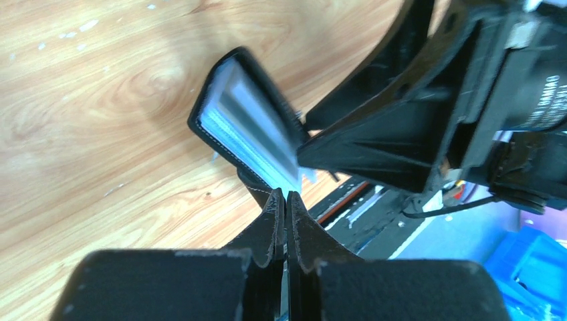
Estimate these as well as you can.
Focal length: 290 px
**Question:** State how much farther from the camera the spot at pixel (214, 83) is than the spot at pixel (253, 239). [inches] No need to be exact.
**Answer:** 4 in.

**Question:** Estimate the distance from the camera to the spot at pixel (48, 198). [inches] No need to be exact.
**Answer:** 7 in.

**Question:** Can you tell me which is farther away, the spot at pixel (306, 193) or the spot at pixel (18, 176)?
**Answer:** The spot at pixel (306, 193).

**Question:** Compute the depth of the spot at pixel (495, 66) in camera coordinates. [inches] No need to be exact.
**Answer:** 4 in.

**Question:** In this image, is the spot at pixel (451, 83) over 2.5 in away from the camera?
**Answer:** Yes.

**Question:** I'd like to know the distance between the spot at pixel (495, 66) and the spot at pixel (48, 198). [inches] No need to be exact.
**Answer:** 10 in.

